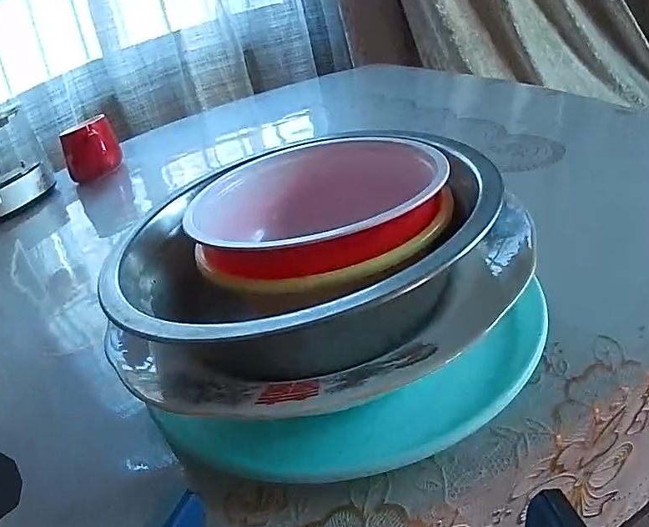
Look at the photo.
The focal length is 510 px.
In this picture, how far from the camera is point <449, 105>? ~634mm
In this picture, how far from the camera is point <237, 341>? ~150mm
In this picture, how far from the camera is point <311, 11>? ~1231mm
In this picture, how far from the camera is point <44, 486>? ~205mm
